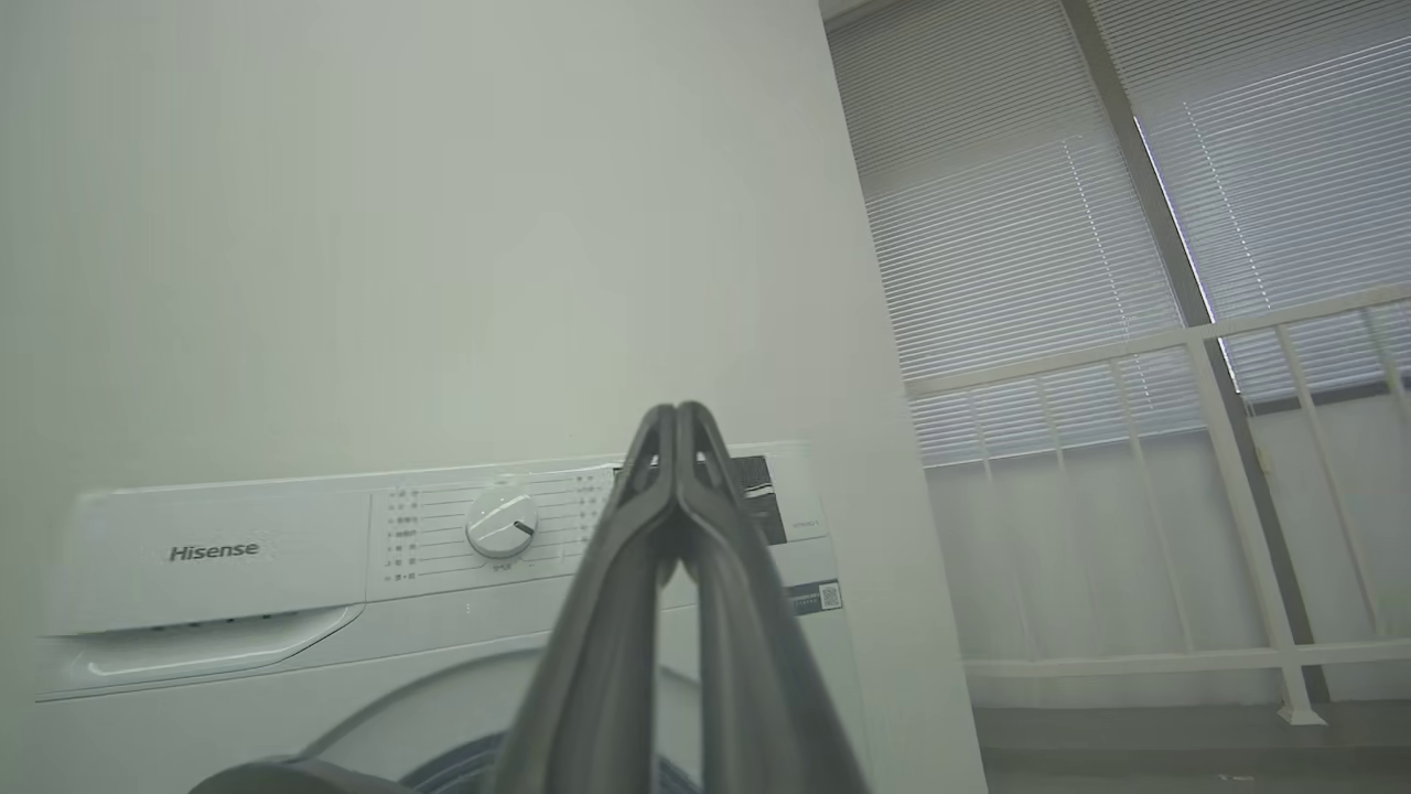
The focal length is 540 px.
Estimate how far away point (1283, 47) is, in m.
1.60
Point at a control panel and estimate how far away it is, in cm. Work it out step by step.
Location: (503, 524)
Edge pixels: (325, 478), (337, 606)
Apparent span = sqrt((337 - 325)^2 + (606 - 478)^2) = 129 px
Real span ≈ 9.5 cm
Distance = focal length * real span / apparent span = 540 * 9.5 / 129 = 39.8 cm
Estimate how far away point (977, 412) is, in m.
1.86
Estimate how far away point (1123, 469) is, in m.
1.66
